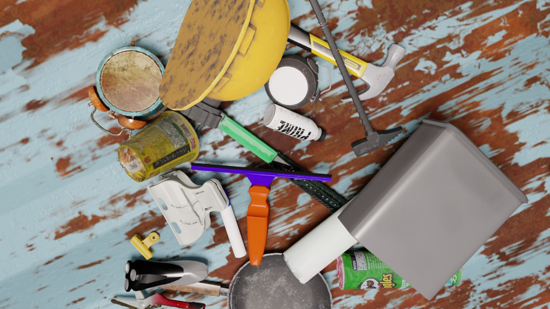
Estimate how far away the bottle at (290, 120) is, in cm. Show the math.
Opposite edges: (265, 112), (325, 137)
Actual size across the line of sight ≈ 11.5 cm
Size in the image = √((325 − 265)² + (137 − 112)²) = 65 px
Focal length ≈ 390 px
Distance = focal length × actual size / size in the image = 390 × 11.5 / 65 = 69.0 cm
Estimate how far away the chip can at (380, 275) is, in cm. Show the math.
Opposite edges: (337, 271), (462, 268)
Actual size across the line of sight ≈ 23.5 cm
Size in the image = √((462 − 337)² + (271 − 268)²) = 125 px
Distance = focal length × actual size / size in the image = 390 × 23.5 / 125 = 73.3 cm
